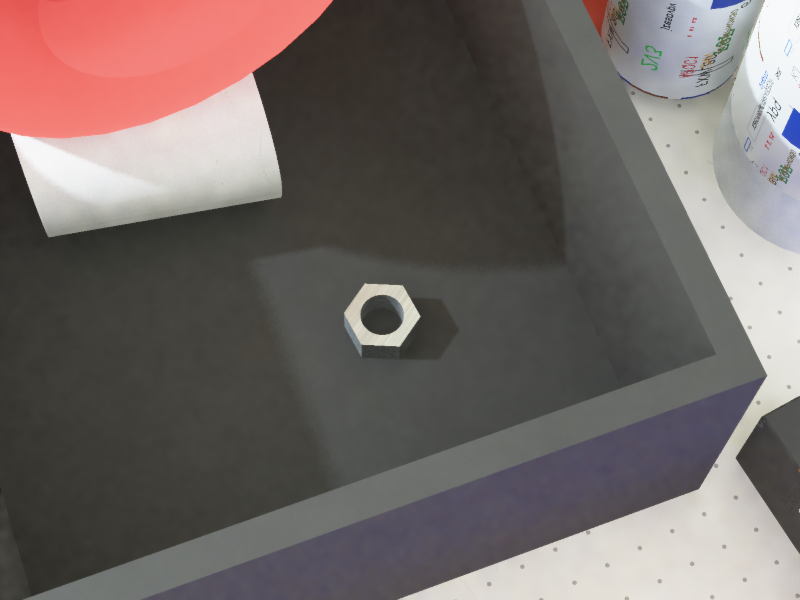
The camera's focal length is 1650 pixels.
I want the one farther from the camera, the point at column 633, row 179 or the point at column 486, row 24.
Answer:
The point at column 486, row 24.
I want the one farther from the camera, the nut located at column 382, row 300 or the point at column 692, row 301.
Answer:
The nut located at column 382, row 300.
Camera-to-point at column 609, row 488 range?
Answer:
About 57.4 cm.
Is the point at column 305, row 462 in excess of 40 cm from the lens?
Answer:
Yes.
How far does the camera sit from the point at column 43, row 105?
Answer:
About 58.0 cm.
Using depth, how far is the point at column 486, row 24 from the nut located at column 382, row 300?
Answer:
About 11.8 cm.
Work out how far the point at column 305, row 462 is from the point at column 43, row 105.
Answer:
About 16.5 cm.
